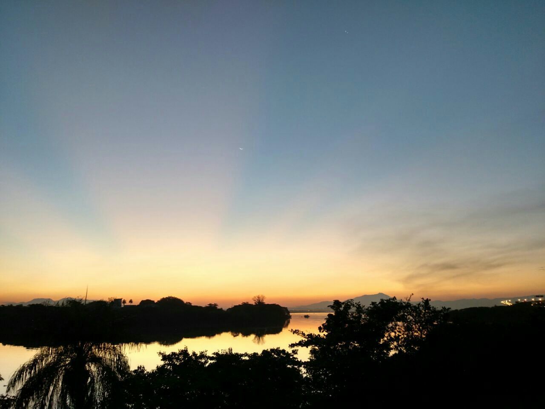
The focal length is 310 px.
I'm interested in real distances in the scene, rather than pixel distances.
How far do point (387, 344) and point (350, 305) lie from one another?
243cm

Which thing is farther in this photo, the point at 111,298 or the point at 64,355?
the point at 111,298

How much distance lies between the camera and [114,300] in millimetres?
16750

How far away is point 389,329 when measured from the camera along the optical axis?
41.9 feet

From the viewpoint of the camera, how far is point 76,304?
14875 millimetres

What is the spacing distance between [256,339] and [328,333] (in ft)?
184

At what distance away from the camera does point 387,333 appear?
41.5ft

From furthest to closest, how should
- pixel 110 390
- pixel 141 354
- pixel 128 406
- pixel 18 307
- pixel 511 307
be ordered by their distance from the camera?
pixel 18 307
pixel 141 354
pixel 511 307
pixel 110 390
pixel 128 406

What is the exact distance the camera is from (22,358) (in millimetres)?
38531

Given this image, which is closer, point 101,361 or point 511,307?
point 101,361

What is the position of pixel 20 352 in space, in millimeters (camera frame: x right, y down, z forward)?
(-35969, 21156, 43719)

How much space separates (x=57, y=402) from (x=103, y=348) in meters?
2.43

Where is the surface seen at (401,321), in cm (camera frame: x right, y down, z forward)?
(546, 495, 1295)

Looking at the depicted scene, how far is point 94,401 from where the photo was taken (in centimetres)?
1304

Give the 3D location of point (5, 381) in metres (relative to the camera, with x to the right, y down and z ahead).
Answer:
(-23.54, 15.62, 27.02)

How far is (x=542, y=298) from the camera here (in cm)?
2480

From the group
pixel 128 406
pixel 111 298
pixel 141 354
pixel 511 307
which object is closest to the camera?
pixel 128 406

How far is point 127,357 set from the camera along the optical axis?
14.8 metres

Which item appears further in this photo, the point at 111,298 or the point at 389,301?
the point at 111,298

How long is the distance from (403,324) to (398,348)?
3.66 ft

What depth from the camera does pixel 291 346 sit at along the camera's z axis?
1403 cm

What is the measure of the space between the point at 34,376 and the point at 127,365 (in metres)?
3.50

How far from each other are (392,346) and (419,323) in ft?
5.22
